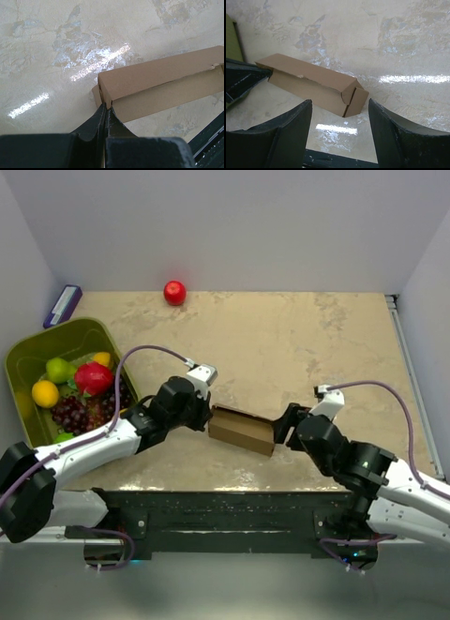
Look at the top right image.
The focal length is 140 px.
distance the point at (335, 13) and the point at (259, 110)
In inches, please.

13.6

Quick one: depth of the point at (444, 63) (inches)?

9.5

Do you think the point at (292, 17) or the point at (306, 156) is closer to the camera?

point at (306, 156)

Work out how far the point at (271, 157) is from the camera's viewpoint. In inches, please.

2.6

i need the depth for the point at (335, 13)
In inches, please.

13.4

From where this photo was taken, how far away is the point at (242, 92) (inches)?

9.5

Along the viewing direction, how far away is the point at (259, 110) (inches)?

15.9

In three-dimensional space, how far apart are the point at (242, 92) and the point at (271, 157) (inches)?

9.0

